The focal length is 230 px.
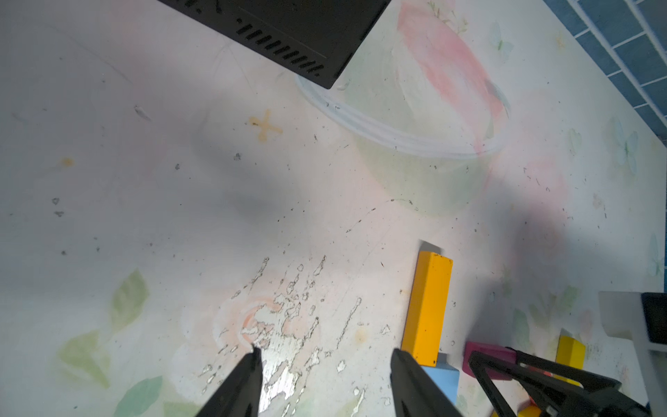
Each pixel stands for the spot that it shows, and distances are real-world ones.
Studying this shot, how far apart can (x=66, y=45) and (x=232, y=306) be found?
6.60 inches

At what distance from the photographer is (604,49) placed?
374 millimetres

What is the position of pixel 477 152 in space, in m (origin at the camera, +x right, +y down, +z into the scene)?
(0.166, -0.067, 0.258)

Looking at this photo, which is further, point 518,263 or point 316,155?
point 518,263

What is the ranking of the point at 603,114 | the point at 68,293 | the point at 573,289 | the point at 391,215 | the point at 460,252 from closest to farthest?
the point at 68,293
the point at 391,215
the point at 460,252
the point at 573,289
the point at 603,114

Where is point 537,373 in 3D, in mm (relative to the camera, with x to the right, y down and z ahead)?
(179, 124, 199)

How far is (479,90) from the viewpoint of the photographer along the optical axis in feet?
0.87

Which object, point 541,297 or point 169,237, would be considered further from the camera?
point 541,297

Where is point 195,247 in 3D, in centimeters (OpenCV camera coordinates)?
(-8.5, 1.8, 14.9)

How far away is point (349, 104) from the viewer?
0.20 m

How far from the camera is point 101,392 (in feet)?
0.42

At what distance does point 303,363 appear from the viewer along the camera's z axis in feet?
0.57

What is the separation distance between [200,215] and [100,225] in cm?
5.0

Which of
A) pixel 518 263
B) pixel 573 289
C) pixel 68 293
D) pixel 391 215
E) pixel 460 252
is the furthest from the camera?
pixel 573 289

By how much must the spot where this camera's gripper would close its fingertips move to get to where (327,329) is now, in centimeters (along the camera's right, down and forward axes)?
(-0.1, 3.1, 8.6)

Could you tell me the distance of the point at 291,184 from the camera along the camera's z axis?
0.17m

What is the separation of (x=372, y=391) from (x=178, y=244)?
0.602ft

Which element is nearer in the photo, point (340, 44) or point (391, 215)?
point (340, 44)

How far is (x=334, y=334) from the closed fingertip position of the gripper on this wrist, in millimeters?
95

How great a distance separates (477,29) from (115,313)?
40.9 cm

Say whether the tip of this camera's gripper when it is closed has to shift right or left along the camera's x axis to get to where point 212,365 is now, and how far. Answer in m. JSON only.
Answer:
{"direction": "left", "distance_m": 0.075}

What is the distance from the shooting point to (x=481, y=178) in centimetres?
25.9

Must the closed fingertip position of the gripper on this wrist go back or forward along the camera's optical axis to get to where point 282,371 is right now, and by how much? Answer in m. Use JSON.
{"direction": "forward", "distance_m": 0.072}

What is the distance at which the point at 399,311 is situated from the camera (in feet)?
0.68

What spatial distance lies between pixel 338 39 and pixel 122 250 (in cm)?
17.3

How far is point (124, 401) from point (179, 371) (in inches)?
1.13

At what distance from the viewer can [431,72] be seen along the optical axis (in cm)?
23.5
